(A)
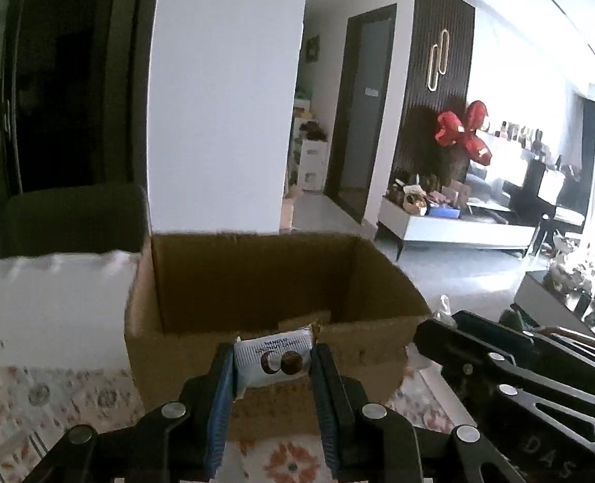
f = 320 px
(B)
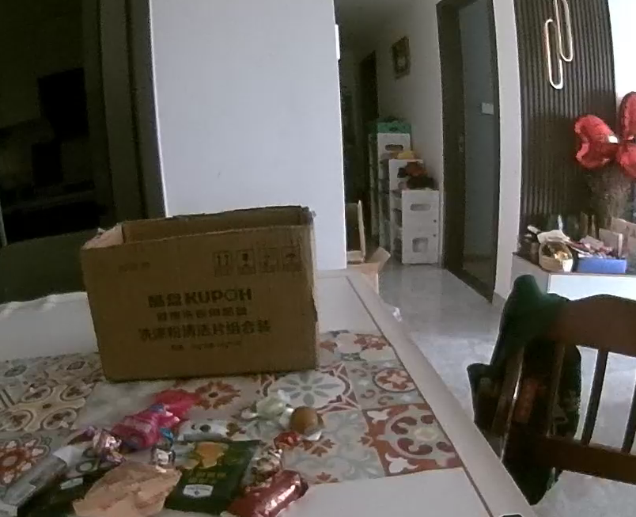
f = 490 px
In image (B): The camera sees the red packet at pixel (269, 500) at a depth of 279 mm.
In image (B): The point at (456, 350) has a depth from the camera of 2241 mm.
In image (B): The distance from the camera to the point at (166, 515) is 284 mm.
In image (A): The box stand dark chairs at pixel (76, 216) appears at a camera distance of 535 mm.
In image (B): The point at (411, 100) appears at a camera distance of 4174 mm.
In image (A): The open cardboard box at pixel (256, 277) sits 336 mm from the camera.
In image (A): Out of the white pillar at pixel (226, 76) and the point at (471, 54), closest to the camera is the white pillar at pixel (226, 76).
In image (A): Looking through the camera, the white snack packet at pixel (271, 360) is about 115 mm away.
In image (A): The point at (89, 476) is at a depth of 44 mm.
